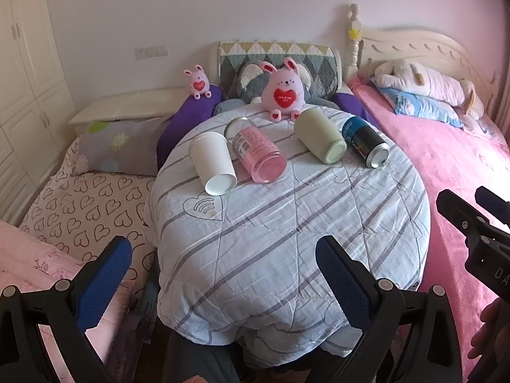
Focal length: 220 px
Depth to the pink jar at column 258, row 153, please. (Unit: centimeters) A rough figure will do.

approx. 35 cm

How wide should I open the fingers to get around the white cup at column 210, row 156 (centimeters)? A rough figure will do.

approx. 6 cm

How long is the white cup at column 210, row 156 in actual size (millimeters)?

approx. 110 mm

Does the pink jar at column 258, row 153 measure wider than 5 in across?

no

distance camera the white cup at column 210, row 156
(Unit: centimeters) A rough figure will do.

approx. 36 cm

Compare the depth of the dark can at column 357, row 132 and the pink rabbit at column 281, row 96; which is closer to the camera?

the dark can

